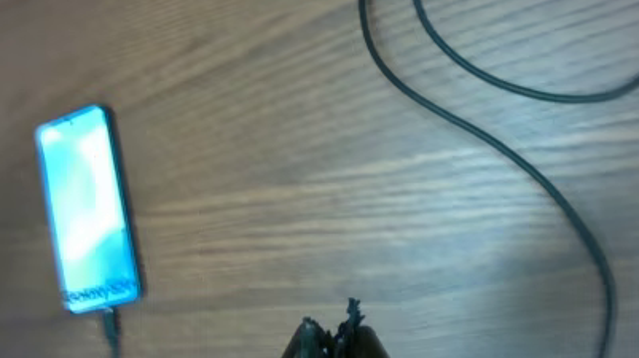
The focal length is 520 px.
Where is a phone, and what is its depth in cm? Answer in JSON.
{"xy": [80, 163], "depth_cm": 41.5}
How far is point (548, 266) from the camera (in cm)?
30.5
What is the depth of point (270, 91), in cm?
37.2
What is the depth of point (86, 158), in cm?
41.2
